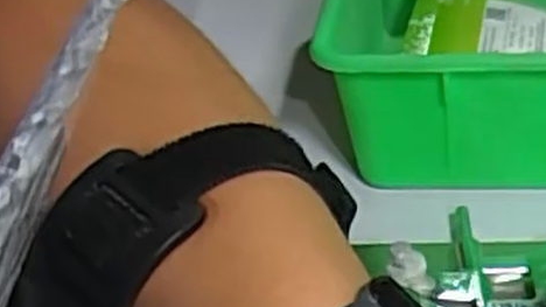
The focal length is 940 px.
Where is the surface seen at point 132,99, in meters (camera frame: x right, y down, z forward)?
(-0.038, -0.015, 0.265)

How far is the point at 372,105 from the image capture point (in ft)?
1.012

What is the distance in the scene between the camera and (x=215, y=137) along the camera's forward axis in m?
0.259

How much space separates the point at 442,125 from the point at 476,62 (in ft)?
0.117

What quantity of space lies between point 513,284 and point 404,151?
0.061m

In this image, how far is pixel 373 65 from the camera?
0.944 ft

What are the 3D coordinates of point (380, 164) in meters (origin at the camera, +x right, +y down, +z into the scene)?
(0.038, 0.004, 0.328)

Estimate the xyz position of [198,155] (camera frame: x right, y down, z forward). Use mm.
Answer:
(-19, 0, 253)

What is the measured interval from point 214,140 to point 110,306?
0.163 feet

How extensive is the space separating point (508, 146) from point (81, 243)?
5.68 inches

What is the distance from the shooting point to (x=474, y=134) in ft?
1.018

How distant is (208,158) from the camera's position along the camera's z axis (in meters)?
0.253

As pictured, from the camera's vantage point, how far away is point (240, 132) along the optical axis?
26.2 centimetres

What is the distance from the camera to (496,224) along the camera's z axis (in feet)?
1.098

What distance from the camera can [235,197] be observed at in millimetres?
240

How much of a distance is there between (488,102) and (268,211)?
96 mm

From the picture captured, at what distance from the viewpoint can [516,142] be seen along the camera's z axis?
1.010 feet
